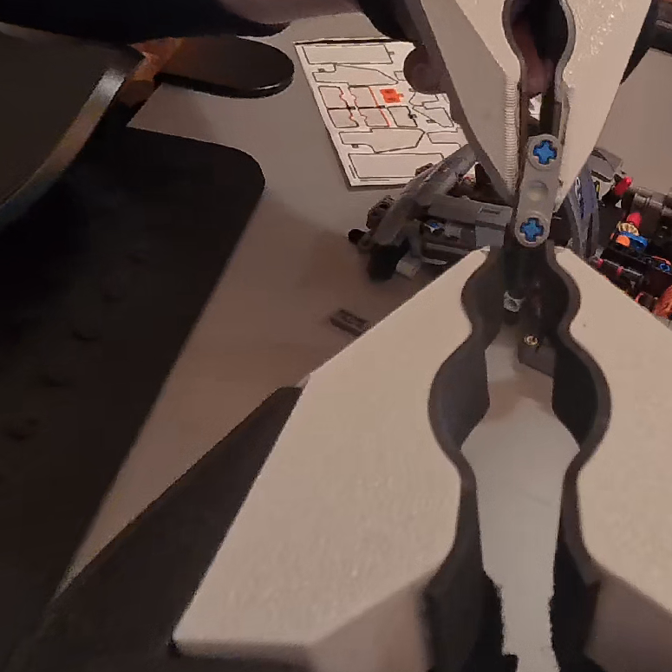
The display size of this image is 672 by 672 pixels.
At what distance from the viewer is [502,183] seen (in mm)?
149

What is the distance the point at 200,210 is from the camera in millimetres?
345

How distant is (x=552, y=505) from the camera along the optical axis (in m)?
0.261

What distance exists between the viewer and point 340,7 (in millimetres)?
316

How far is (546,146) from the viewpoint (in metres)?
0.141

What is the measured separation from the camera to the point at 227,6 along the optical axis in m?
0.330

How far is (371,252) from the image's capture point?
350 millimetres

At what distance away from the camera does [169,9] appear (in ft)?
1.091

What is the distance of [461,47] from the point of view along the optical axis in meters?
0.152
